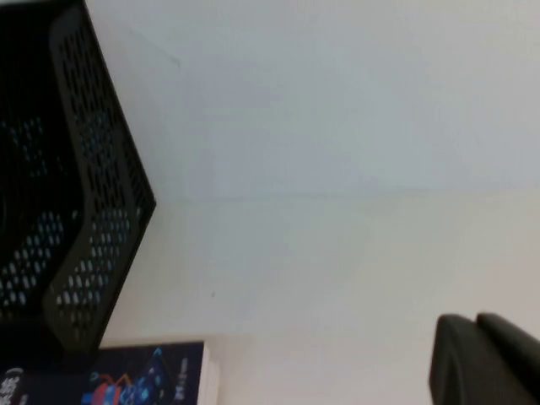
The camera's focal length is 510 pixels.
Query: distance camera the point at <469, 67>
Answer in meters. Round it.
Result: About 0.50 m from the camera.
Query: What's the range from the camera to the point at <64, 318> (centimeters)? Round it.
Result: It's about 43 cm away.
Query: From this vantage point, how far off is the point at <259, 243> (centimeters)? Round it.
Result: Maybe 56 cm.
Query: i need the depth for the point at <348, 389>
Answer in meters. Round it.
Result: Roughly 0.41 m.
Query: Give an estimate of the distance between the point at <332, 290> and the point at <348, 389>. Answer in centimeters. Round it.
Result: 10 cm
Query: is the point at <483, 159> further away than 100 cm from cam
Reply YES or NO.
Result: NO
